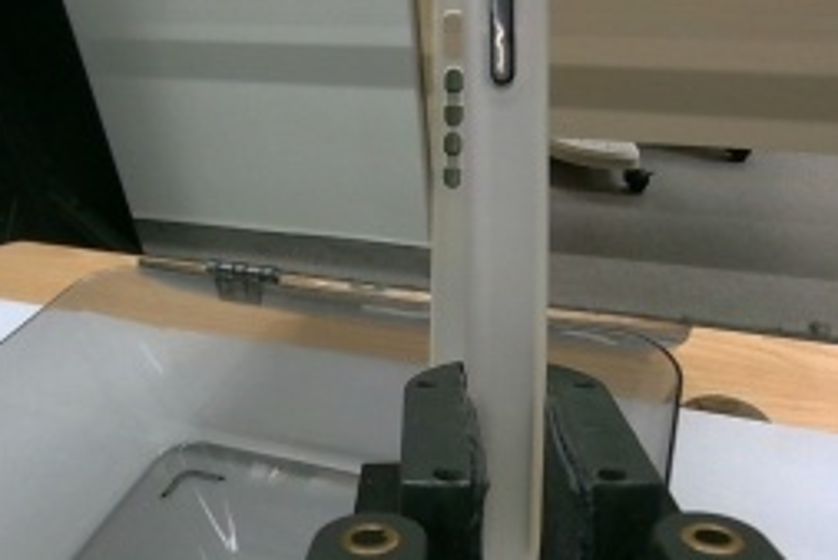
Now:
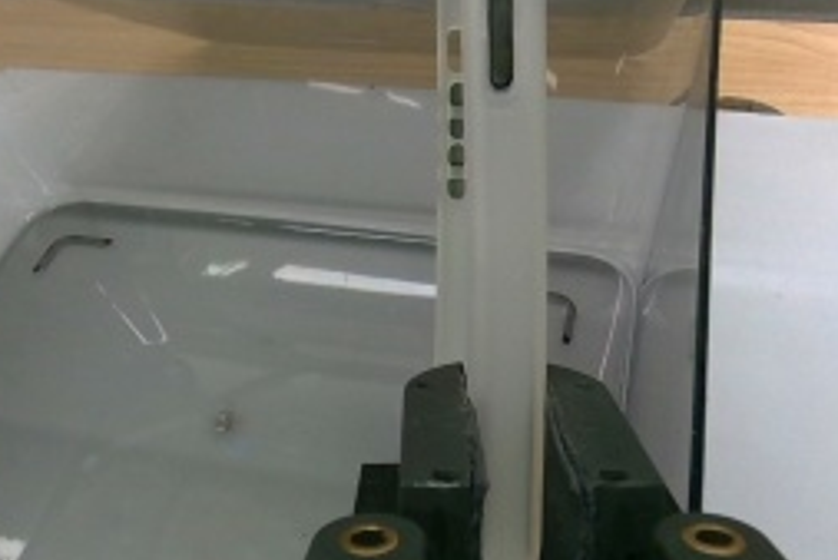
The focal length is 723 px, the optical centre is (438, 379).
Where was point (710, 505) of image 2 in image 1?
out of view
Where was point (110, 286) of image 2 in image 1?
[219, 514]
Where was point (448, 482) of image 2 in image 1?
on the gripper
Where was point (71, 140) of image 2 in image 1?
[199, 391]
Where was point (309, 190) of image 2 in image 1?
[380, 450]
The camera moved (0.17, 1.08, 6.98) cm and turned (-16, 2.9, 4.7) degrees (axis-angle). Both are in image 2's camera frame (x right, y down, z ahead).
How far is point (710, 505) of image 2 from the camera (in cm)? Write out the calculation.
Match in image 1: out of view, so can't triangulate
Depth ~ 18.5 cm
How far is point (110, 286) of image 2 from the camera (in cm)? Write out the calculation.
Match in image 1: (219, 514)
Lens distortion: small
Without the rotation = (219, 514) rotated by (16, -2.9, -4.7) degrees = (186, 330)
Shift in x = 186 - 110 = 76 px
Pixels from centre = 186 - 438 = -252 px
Depth = (focal length * move right - pixels from centre * move ahead) / shift = (723 * 0.17 - (-252) * 6.98) / 76 = (122.91 - (-1758.96)) / 76 = 1881.87 / 76 = 24.8 cm
